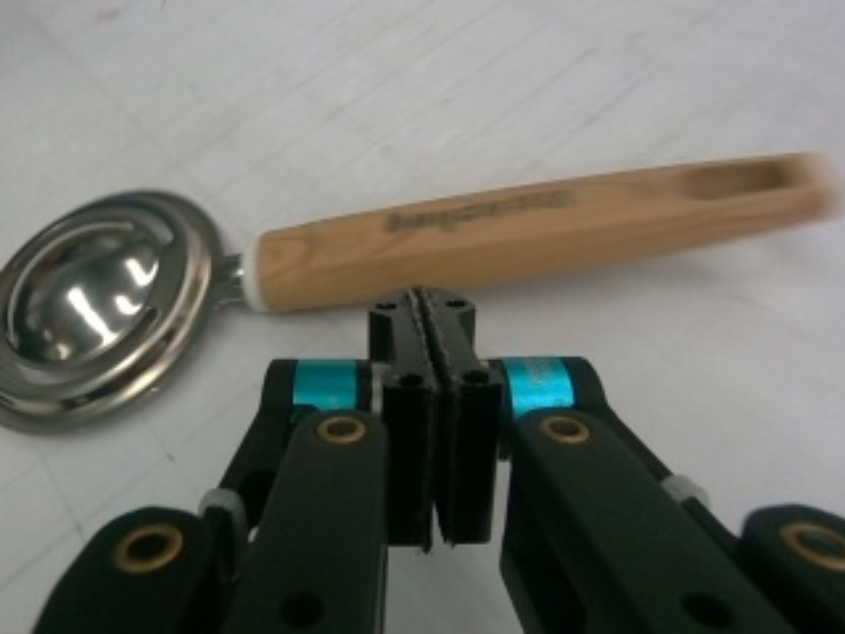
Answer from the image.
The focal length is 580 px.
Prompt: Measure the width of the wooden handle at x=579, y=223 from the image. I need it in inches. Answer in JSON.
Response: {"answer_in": 0.7}

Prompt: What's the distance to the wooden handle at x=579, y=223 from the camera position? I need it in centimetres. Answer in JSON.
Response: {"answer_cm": 11.9}

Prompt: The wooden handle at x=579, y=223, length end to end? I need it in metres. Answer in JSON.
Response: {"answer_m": 0.119}

